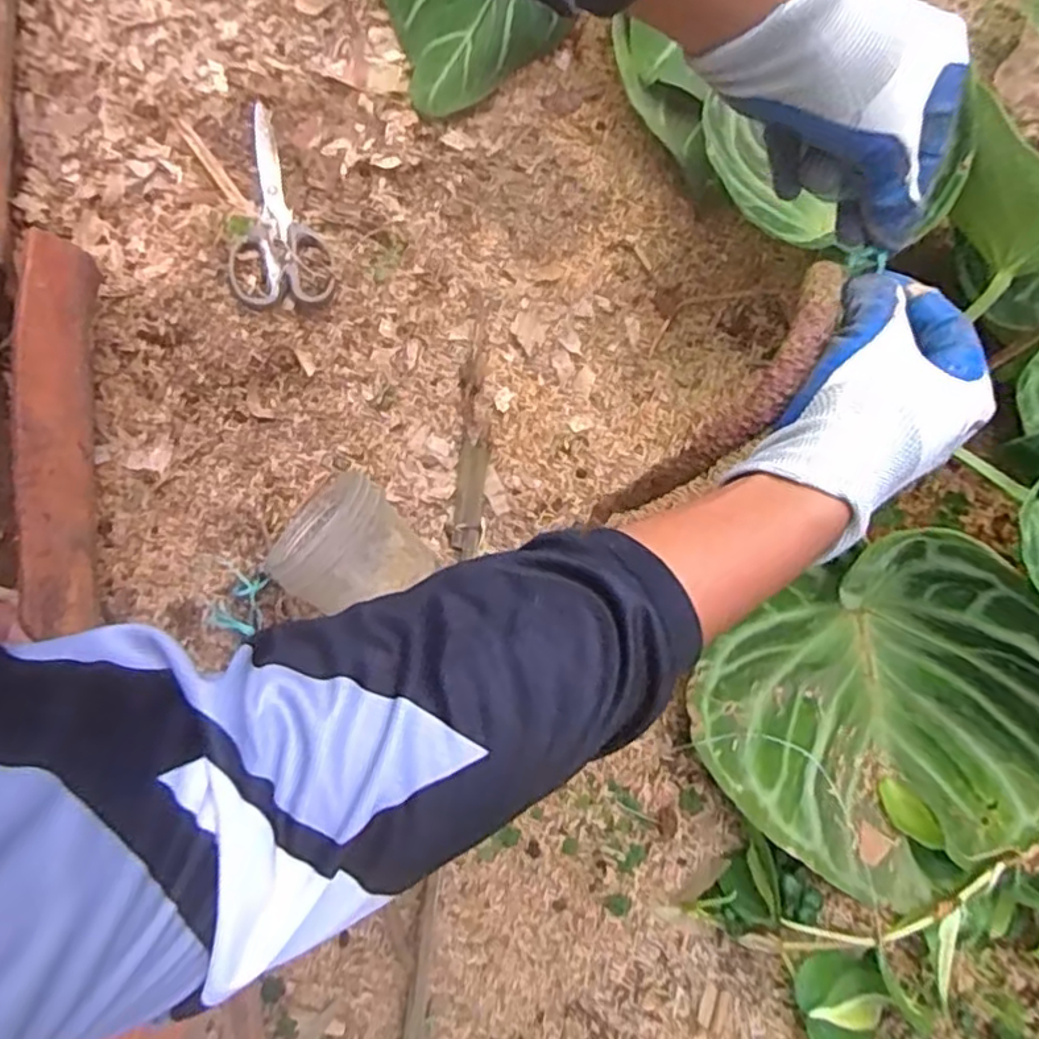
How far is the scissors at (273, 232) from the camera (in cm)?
59.5
